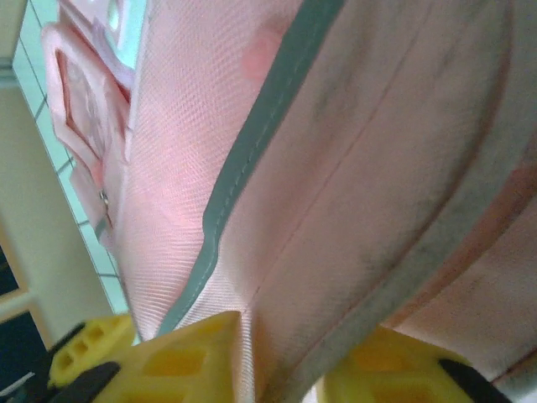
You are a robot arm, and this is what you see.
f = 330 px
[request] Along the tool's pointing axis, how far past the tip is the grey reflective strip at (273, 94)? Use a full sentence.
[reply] In the gripper's forward direction, the gap from the tips to the grey reflective strip at (273, 94) measures 2.2 in.
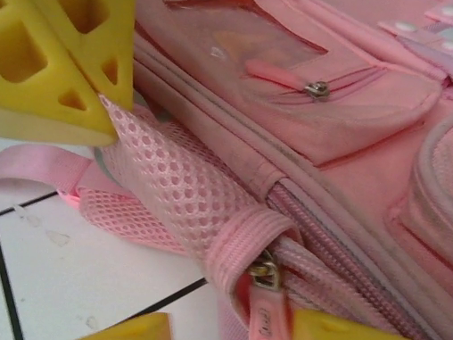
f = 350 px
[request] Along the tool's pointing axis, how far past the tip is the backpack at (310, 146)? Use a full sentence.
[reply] In the gripper's forward direction, the gap from the tips to the backpack at (310, 146) measures 2.6 in.
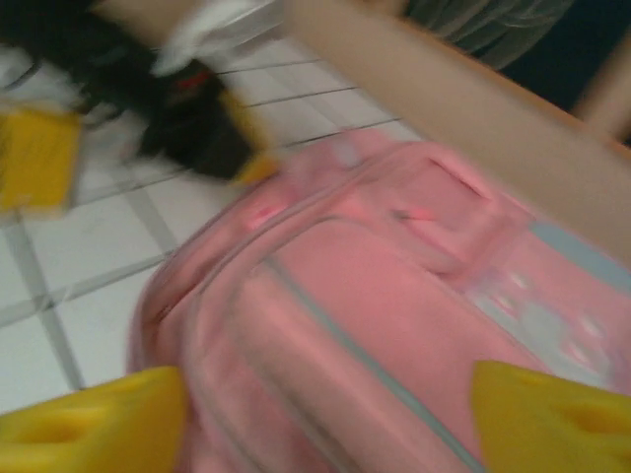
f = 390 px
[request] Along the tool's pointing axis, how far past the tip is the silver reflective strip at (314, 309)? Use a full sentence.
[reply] In the gripper's forward direction, the gap from the tips to the silver reflective strip at (314, 309) measures 5.3 in.
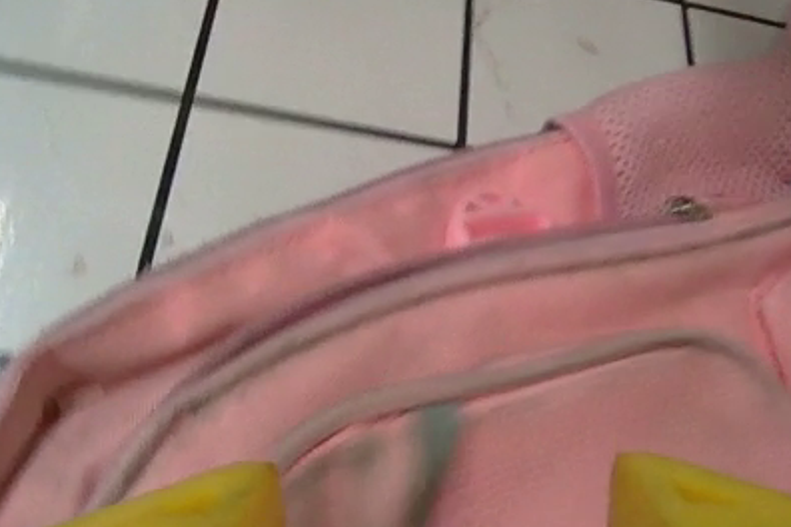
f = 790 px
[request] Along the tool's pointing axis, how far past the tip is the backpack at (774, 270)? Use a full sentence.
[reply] In the gripper's forward direction, the gap from the tips to the backpack at (774, 270) measures 4.8 in.
